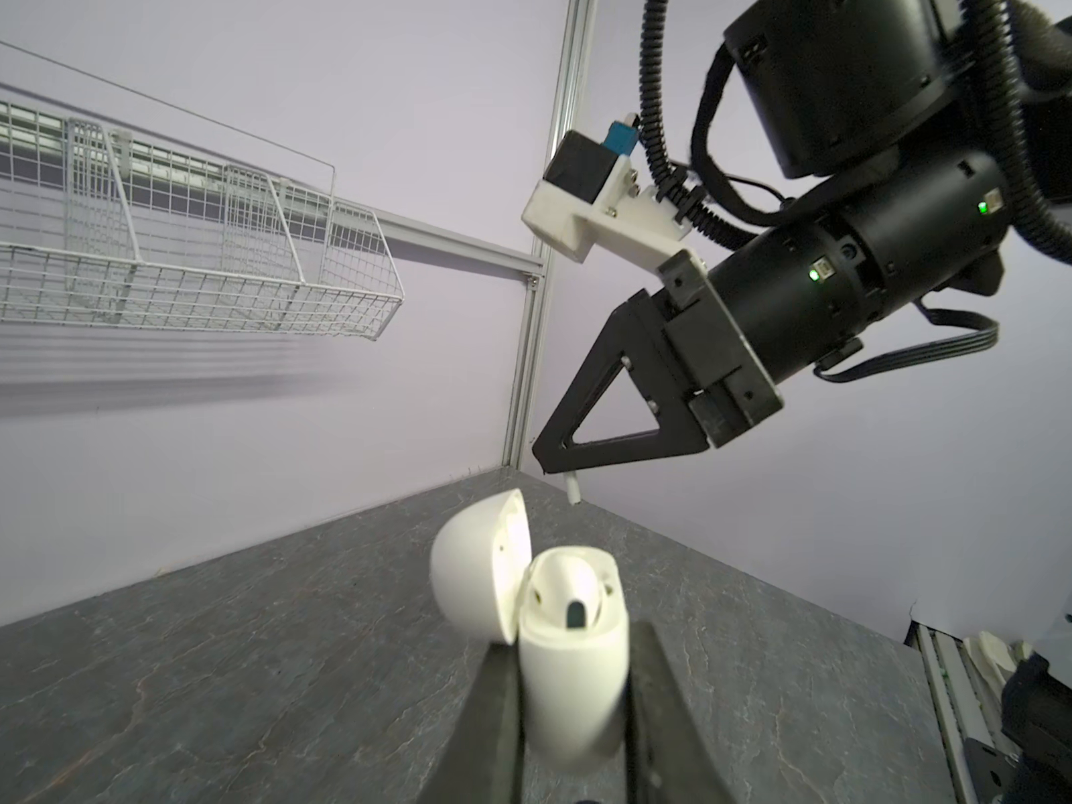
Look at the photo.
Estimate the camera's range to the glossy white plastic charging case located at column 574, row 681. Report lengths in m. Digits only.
0.075
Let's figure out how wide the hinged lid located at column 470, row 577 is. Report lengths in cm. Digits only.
1.9
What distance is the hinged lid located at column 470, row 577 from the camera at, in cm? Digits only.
8.2
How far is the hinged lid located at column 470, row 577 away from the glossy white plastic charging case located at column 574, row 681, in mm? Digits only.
24
